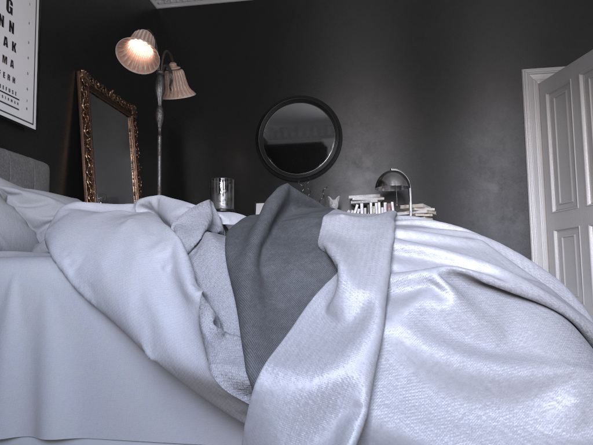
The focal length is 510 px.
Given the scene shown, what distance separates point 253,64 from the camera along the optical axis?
18.3 ft

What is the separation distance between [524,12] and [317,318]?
5200mm

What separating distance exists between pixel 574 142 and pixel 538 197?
66 centimetres

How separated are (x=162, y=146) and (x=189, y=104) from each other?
550 millimetres

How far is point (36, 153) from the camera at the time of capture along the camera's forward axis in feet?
11.9

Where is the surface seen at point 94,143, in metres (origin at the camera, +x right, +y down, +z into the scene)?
(-1.67, -0.74, 4.26)

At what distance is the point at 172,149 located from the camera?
18.5 ft

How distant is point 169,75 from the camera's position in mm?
4394

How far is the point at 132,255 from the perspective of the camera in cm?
148

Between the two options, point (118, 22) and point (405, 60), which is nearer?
point (118, 22)

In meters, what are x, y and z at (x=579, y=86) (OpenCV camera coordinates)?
(2.49, -1.29, 4.52)

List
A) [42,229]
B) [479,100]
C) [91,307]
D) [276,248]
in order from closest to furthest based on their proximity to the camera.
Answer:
[276,248], [91,307], [42,229], [479,100]

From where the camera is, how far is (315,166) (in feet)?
17.6

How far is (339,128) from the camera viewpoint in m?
5.34

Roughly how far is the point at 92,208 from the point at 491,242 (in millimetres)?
1406

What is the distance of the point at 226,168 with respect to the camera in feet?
18.1

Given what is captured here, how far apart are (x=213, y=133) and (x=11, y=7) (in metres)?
2.47

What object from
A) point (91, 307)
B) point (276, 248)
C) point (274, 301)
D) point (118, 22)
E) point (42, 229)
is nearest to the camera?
point (274, 301)

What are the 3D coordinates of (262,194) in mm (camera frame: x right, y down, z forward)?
(-360, -401, 5450)

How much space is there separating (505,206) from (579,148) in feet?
2.81

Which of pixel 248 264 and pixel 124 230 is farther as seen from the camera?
pixel 124 230

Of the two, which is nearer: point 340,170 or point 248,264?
point 248,264

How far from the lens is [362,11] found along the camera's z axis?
5453mm
